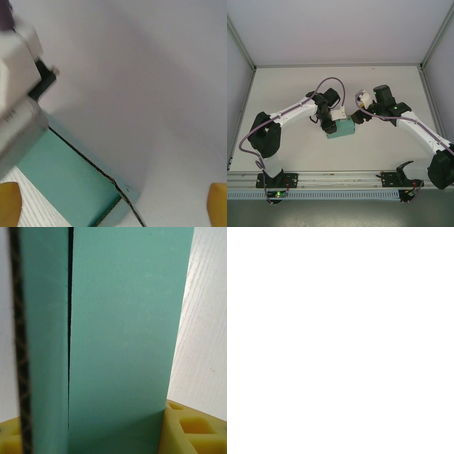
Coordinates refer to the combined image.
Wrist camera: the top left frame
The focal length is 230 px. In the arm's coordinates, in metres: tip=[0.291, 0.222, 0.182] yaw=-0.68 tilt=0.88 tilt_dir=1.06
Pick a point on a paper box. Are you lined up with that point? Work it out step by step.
Paper box: pixel (72, 185)
Where the gripper would land, going straight down: (149, 199)
Offset right in the picture ≈ -0.042 m
Offset up in the picture ≈ 0.007 m
Picture right, in the arm's axes = (cos(yaw), sin(yaw)) = (cos(-0.68), sin(-0.68)) = (0.778, -0.629)
Picture up, in the arm's axes = (-sin(yaw), cos(yaw)) = (0.629, 0.778)
Move = offset right × picture right + offset up × picture up = -0.042 × (0.778, -0.629) + 0.007 × (0.629, 0.778) = (-0.028, 0.032) m
Target = tip + move = (0.291, 0.222) + (-0.028, 0.032) = (0.263, 0.254) m
Length of the move = √((-0.028)² + 0.032²) = 0.043 m
Lined up (within 0.02 m)? 0.043 ≥ 0.02, so no
